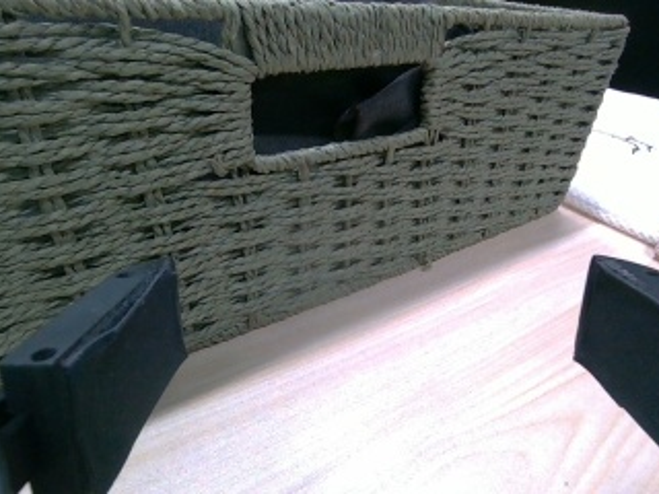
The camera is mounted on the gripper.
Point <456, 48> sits 184 millimeters from the camera.
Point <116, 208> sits 138 millimeters from the camera.
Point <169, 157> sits 139 millimeters from the camera.
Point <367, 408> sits 154 millimeters from the camera.
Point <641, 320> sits 78 millimeters from the camera.
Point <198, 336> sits 172 millimeters from the camera.
